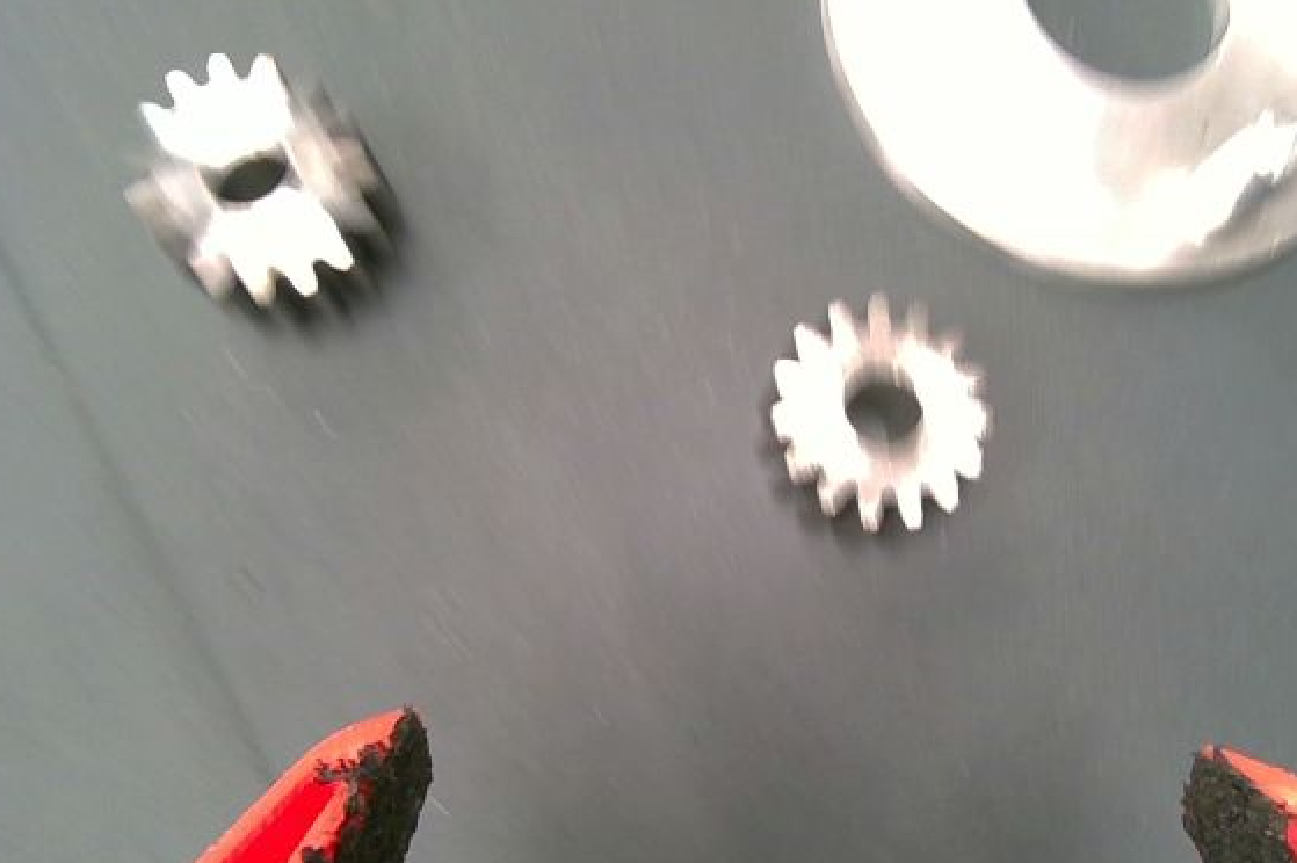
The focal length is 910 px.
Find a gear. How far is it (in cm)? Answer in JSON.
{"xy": [848, 465], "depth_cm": 16.5}
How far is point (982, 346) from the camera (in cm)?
19.3
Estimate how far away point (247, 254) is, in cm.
15.9
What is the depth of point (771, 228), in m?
0.192
